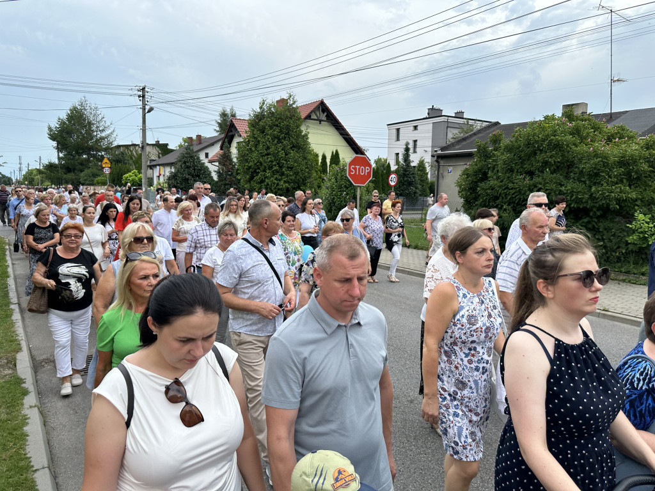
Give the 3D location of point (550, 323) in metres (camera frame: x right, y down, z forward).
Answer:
(1.02, 0.36, 2.11)

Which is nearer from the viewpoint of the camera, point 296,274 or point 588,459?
point 588,459

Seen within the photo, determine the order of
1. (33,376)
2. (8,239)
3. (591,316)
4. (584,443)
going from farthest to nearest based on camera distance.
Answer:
1. (8,239)
2. (591,316)
3. (33,376)
4. (584,443)

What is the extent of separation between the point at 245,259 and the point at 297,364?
2044 mm

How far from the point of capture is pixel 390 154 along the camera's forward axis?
77.1 metres

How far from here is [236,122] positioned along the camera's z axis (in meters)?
44.3

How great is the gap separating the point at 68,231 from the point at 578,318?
5.00 meters

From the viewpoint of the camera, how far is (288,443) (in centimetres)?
197

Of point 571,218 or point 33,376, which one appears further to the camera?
point 571,218

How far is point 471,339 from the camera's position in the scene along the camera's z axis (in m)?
2.96

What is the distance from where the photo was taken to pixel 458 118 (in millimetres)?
67750

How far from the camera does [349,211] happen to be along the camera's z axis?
8719mm

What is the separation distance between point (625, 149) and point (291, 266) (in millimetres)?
10540

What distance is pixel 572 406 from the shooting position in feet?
6.32

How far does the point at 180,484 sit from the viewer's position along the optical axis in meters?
1.82

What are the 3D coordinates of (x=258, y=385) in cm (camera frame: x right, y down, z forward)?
(-57, 117, 385)

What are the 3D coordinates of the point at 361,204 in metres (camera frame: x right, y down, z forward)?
(1.48, -1.78, 19.95)

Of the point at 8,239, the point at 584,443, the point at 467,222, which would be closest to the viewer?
the point at 584,443

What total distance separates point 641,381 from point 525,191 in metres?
12.2

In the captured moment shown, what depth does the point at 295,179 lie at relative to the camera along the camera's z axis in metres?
29.2

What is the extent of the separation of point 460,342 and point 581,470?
1.08 meters

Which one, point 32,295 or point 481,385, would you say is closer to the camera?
point 481,385

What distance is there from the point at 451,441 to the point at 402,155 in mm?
72497
